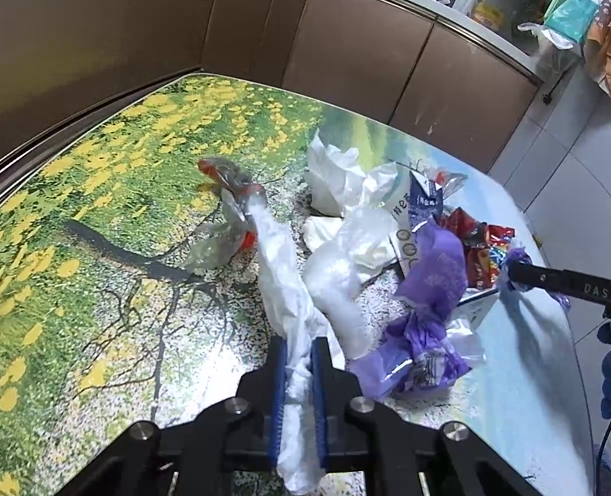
10 cm — is the red snack wrapper @ [483, 243] closer than that to the camera? Yes or no?
=> no
How much deeper does the point at [100, 173] sit in the image than the long white plastic bag @ [284, 278], in cm?
=> 7.3
quick q: the purple wrapper @ [428, 308] under 10 cm from the cam? Yes or no?
=> no
how far away is the point at [188, 320] from the camera in this shot
Answer in cm.
=> 15.2
Say the depth of the point at [138, 57]. Answer in cm.
=> 36.1
how much deeper in the frame is the point at [499, 218] than the point at [419, 333]
Answer in cm.
=> 22.4
